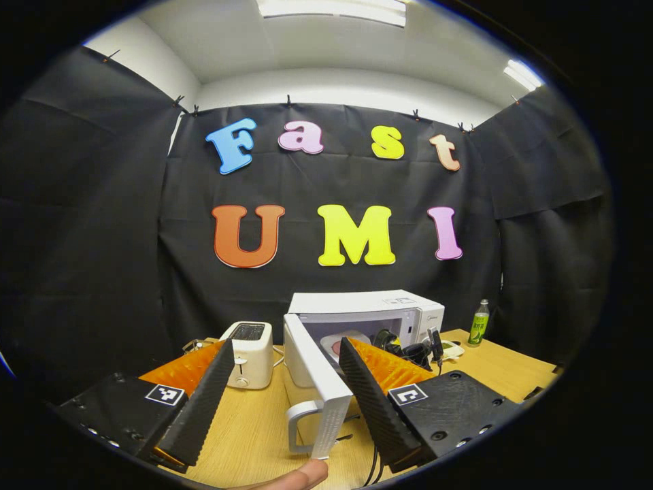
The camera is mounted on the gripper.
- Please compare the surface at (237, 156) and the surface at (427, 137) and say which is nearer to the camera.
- The surface at (237, 156).
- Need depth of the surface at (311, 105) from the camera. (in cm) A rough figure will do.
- Approximately 102 cm.
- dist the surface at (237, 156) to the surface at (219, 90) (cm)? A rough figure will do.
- Approximately 106 cm.
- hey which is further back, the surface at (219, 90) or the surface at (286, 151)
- The surface at (219, 90).
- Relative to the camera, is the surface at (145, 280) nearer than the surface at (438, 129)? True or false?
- True.
